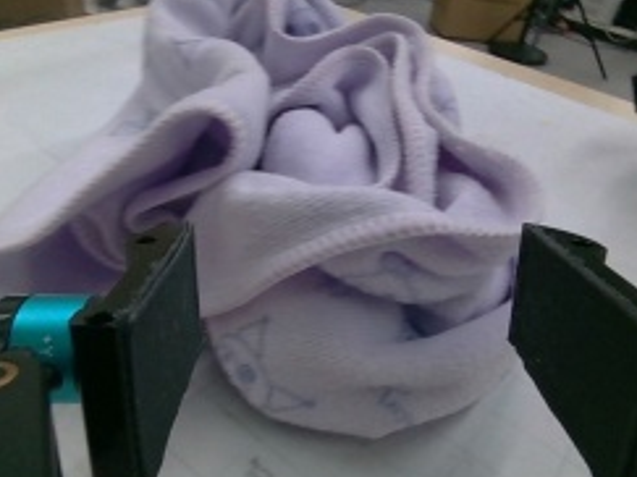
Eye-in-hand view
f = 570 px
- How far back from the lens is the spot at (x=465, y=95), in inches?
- Roughly 16.0 in from the viewpoint.
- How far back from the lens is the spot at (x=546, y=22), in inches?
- Roughly 111.5 in from the viewpoint.
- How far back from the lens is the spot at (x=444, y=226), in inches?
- Roughly 4.7 in from the viewpoint.
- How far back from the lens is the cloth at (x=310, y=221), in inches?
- Roughly 4.9 in from the viewpoint.
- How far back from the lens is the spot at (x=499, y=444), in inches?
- Roughly 6.9 in from the viewpoint.
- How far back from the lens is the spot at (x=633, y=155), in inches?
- Roughly 14.2 in from the viewpoint.
